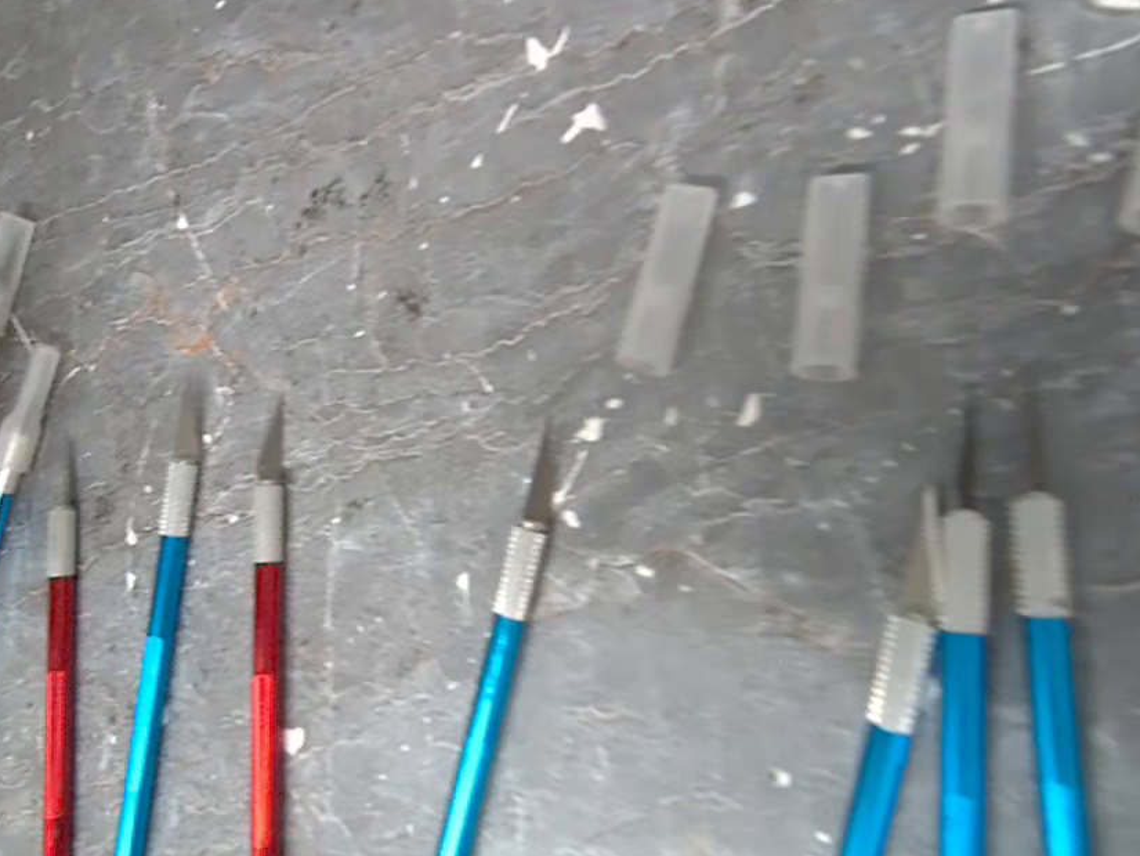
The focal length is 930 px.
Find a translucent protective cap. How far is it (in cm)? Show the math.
Location: (650, 339)
Endpoints: (641, 373), (691, 184)
Size in pixels = sqrt((691 - 641)^2 + (373 - 184)^2) = 196 px
Actual size: about 4.2 cm
Distance from the camera = focal length * actual size / size in pixels = 930 * 4.2 / 196 = 19.9 cm
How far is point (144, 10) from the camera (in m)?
0.322
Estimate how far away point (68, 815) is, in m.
0.279
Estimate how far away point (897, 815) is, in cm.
17.8
